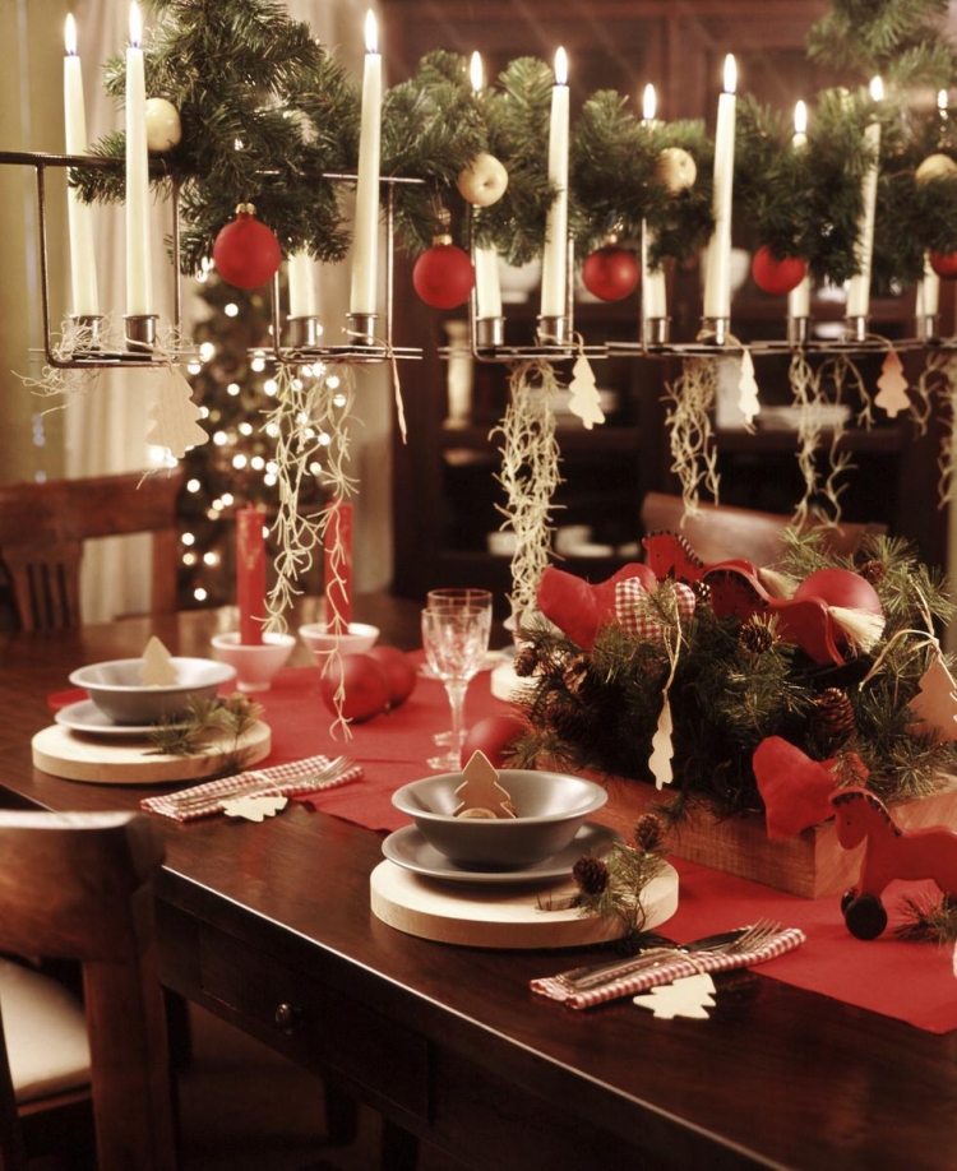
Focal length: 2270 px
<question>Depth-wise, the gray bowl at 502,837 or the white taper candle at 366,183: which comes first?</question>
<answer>gray bowl</answer>
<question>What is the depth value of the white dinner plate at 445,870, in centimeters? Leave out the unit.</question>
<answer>209.1</answer>
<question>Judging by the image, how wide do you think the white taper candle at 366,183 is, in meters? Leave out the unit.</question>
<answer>0.022</answer>
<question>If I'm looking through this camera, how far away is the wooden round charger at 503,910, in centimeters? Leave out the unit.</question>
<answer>204.1</answer>
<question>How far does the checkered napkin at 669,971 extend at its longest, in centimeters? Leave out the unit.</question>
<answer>23.7</answer>
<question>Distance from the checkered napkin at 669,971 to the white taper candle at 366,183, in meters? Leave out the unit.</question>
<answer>0.928</answer>
